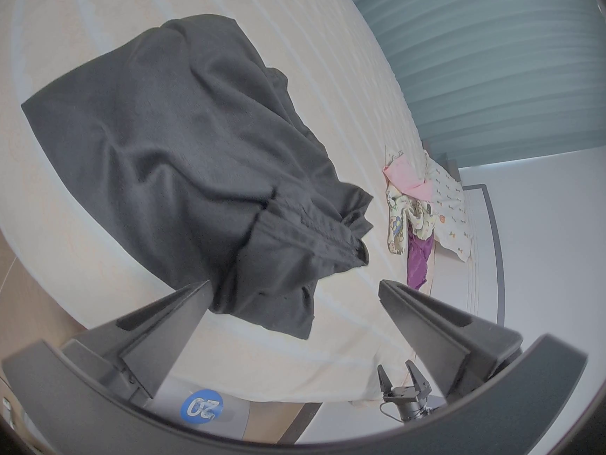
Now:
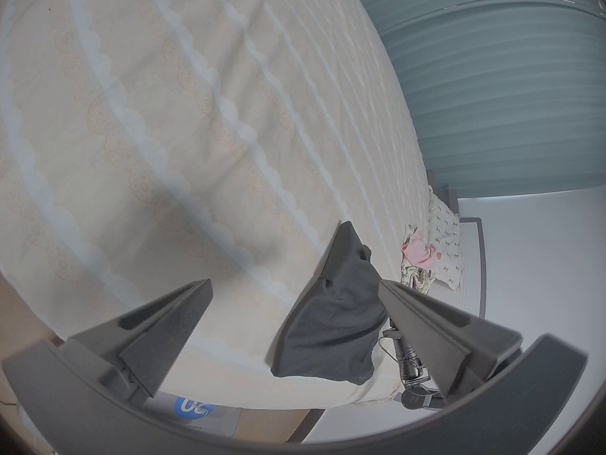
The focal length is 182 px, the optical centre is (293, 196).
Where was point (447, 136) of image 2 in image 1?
[438, 97]
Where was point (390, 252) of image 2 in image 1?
[356, 149]
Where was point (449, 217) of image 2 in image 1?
[450, 182]
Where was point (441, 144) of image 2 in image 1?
[434, 107]
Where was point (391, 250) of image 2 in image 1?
[359, 149]
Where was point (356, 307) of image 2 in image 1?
[234, 108]
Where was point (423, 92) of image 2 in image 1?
[407, 52]
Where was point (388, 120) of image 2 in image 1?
[347, 34]
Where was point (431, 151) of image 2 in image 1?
[425, 116]
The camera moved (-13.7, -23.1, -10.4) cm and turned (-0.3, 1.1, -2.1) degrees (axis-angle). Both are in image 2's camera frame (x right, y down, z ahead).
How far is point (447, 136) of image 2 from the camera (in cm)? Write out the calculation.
Same point in image 1: (438, 97)
Lens distortion: too large to triangulate
Depth by eye ≈ 119.4 cm
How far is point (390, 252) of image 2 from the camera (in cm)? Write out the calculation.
Same point in image 1: (356, 149)
Lens distortion: too large to triangulate
Depth by eye ≈ 42.9 cm
